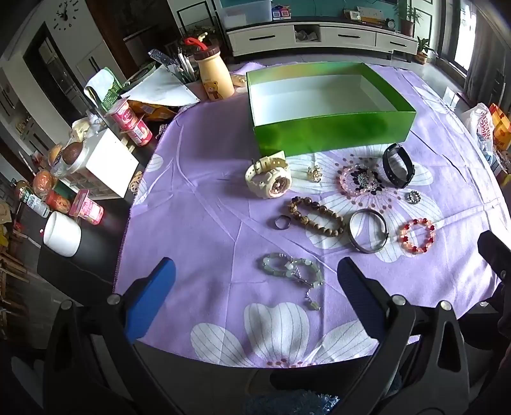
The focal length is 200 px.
1. Which appears later when sweeping across the photo from left to right, the cream watch near (x=272, y=185) or the black watch near (x=394, y=149)?
The black watch.
2. The black watch near (x=394, y=149) should sit in the middle of the final image. Adding canvas is not allowed, only trimming: which side, left or right?
Left.
